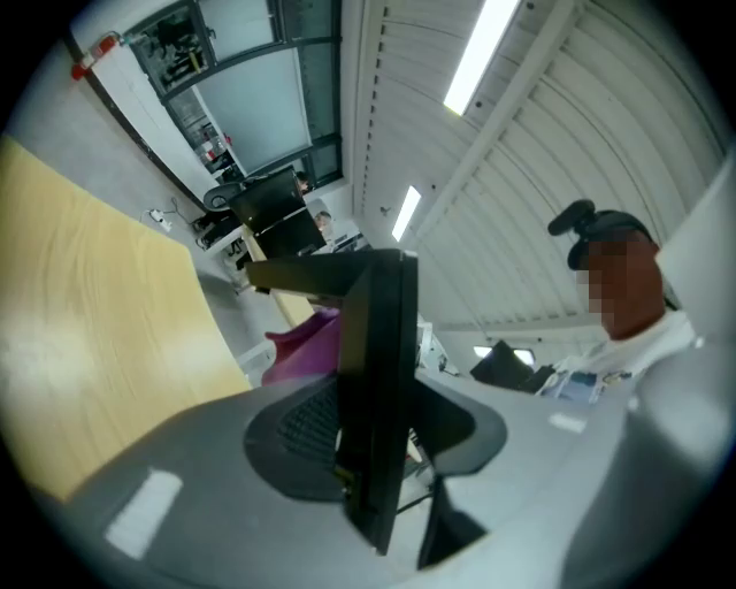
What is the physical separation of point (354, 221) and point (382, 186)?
4.936ft

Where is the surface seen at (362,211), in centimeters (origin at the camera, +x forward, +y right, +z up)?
(402.0, -14.3, 194.4)

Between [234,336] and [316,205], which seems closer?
[234,336]

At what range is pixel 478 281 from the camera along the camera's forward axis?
2.12 meters

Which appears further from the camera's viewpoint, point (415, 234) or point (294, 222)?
point (415, 234)

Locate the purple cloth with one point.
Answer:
(303,349)

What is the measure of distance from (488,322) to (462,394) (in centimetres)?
292.2

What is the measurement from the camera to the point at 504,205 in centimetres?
129.3

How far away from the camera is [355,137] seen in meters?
2.21

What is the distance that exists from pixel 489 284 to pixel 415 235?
1.25 m

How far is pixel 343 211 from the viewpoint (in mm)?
3838

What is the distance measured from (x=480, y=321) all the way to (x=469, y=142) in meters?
2.46

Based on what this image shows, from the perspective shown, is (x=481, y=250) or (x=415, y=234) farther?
(x=415, y=234)

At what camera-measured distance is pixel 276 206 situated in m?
1.01

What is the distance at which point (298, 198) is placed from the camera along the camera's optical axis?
1.07 meters

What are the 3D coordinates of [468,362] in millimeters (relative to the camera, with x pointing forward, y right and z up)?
(3216, 2108, -1532)

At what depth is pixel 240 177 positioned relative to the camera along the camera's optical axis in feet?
6.53

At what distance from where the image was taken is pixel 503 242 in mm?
1521
